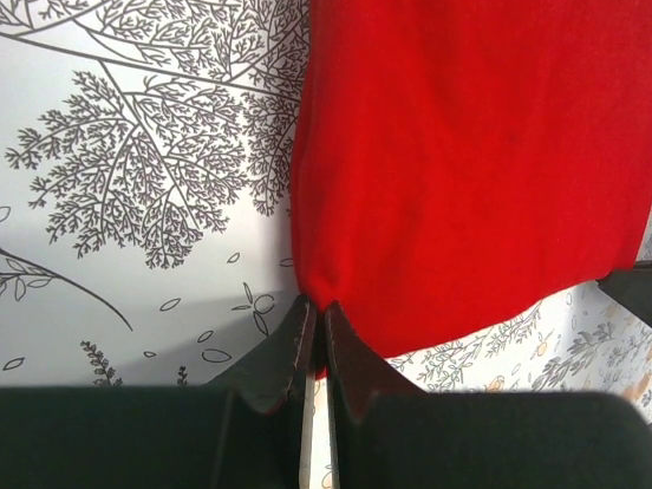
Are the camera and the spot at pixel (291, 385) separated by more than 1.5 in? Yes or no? Yes
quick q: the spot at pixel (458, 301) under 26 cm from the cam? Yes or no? Yes
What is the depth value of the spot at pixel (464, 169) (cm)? 17.3 cm
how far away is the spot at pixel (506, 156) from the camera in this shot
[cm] 18.5 cm
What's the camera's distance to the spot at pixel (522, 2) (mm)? 163 mm
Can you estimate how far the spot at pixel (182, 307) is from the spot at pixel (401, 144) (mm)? 83 mm
